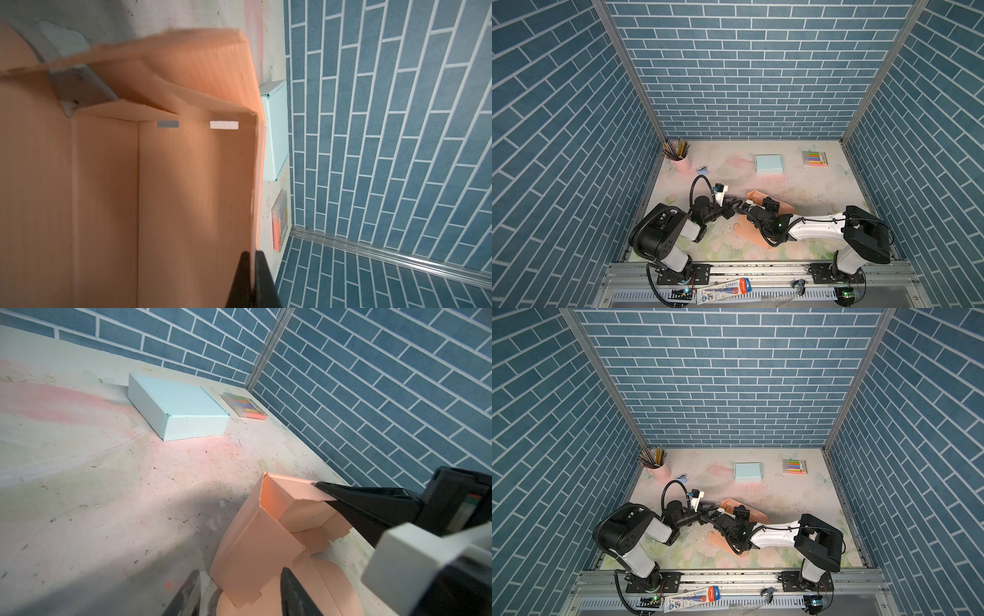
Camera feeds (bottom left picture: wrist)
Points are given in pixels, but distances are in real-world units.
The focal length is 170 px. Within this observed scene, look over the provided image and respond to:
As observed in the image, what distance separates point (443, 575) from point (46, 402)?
1.220 ft

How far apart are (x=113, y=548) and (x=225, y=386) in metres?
0.631

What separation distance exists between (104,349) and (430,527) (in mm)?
603

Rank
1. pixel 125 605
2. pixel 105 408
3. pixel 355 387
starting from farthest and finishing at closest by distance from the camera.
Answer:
pixel 355 387 > pixel 105 408 > pixel 125 605

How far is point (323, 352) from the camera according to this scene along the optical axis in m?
0.647

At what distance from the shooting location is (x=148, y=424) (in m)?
0.284

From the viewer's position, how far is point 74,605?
0.118 metres

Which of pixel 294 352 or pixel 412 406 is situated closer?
pixel 412 406

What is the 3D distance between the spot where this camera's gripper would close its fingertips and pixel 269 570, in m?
0.050

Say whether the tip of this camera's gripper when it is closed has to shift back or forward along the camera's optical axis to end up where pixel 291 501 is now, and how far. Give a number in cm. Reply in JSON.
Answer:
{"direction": "forward", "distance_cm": 4.5}

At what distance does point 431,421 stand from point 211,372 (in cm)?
73.0

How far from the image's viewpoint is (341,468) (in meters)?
0.695

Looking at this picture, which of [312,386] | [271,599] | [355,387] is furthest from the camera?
[312,386]

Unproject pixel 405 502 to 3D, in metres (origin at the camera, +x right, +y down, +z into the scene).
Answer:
(0.124, 0.018, 0.129)

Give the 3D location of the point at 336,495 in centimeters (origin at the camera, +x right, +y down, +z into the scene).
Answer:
(9.4, 1.7, 16.6)

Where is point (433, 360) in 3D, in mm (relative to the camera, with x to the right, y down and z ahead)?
(558, -309, 497)

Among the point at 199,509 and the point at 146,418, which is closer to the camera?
the point at 199,509

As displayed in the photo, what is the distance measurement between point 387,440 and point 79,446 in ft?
2.635

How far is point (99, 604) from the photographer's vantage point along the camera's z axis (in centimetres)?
12.4

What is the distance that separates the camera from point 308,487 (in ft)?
0.559

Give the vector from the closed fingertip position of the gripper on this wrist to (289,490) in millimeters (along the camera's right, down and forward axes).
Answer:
(43, -39, 51)

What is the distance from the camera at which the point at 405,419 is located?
0.557 metres

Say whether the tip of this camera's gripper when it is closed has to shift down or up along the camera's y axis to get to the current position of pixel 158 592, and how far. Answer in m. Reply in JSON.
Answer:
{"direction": "down", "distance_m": 0.040}

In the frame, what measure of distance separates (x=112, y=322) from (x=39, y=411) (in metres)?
0.295

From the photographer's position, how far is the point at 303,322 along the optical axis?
66.6cm

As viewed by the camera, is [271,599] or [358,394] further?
[358,394]

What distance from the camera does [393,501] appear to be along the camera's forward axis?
0.437 ft
